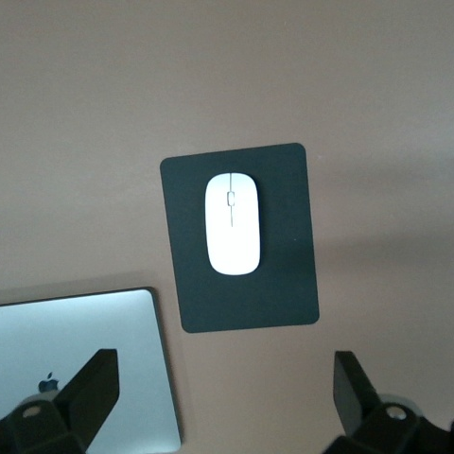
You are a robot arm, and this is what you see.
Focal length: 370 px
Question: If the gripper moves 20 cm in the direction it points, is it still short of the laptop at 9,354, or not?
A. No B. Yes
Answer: B. Yes

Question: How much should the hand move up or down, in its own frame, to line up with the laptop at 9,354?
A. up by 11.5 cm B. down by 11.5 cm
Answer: B. down by 11.5 cm

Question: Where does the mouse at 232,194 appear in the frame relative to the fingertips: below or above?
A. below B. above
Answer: B. above

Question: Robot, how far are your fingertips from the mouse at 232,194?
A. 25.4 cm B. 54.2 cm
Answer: A. 25.4 cm

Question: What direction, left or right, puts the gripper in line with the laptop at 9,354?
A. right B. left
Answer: B. left

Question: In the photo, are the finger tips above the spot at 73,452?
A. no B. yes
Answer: B. yes

